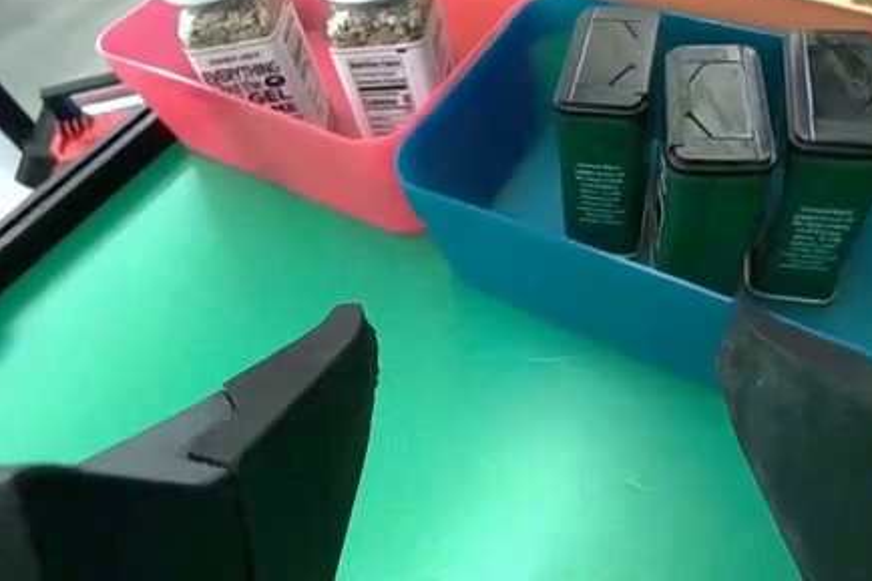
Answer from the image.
Quick check: is the end effector to the left of the pink bin at 320,159?
a. No b. Yes
a
Is 8 cm forward too far, in the sense that the gripper's fingertips would go past the pink bin at 320,159?
a. Yes b. No
b
